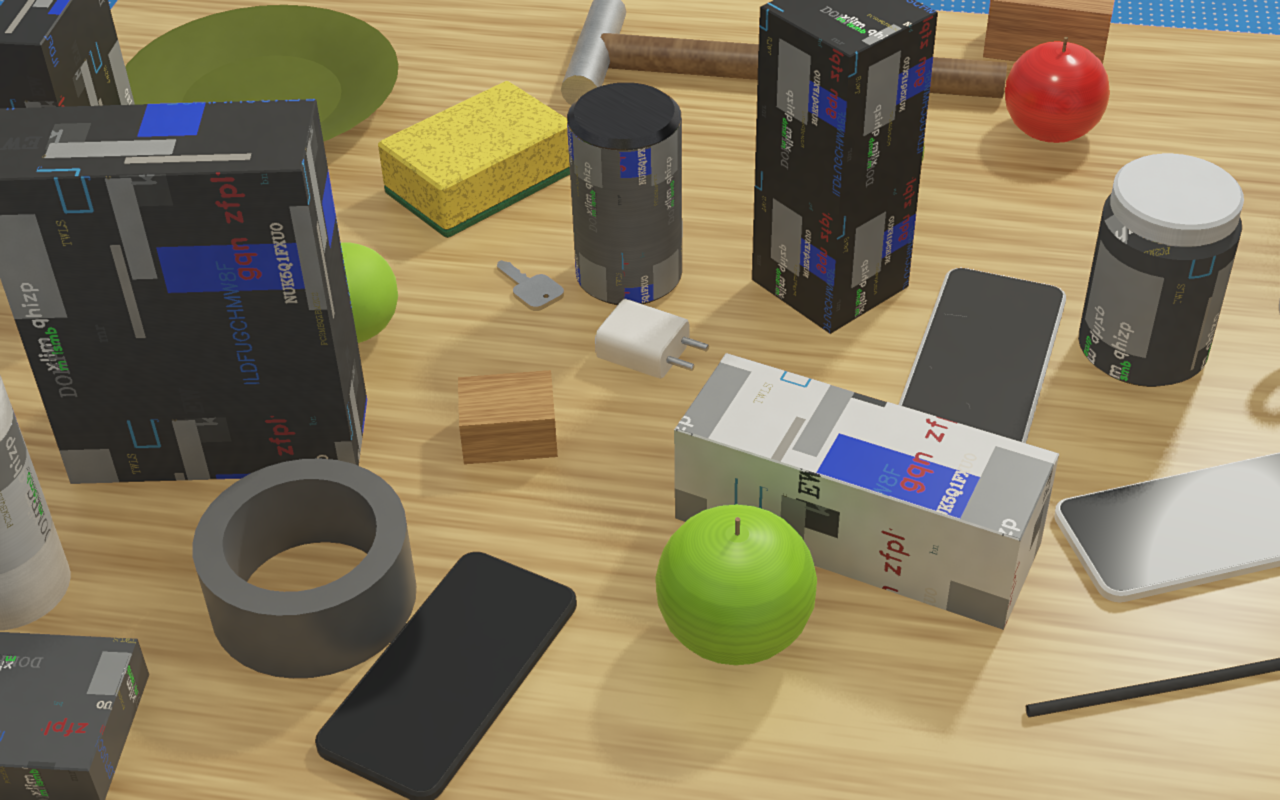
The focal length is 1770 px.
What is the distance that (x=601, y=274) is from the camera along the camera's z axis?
1056 mm

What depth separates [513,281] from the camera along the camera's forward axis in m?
1.09

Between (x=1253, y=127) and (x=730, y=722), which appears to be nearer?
(x=730, y=722)

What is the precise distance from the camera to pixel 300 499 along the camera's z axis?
91.2 centimetres

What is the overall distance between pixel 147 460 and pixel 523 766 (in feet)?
0.94

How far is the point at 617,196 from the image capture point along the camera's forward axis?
3.323 feet

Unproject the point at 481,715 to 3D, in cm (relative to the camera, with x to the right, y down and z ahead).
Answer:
(-7.5, 15.0, 84.0)

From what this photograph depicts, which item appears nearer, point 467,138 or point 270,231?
point 270,231

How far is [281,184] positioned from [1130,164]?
0.46 meters

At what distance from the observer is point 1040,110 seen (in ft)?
3.78

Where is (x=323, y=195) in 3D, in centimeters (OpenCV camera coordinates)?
(-15.9, -10.3, 88.9)

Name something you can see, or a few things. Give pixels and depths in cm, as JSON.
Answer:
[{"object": "box", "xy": [839, 151], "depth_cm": 96.2}, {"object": "can", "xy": [626, 192], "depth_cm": 101.0}]

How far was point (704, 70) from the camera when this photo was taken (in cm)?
124.5

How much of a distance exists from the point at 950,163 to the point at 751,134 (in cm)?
13.6

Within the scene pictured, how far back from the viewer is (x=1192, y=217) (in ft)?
3.07

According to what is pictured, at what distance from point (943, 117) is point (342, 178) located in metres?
0.41

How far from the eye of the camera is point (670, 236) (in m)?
1.05

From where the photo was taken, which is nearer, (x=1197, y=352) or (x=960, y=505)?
(x=960, y=505)
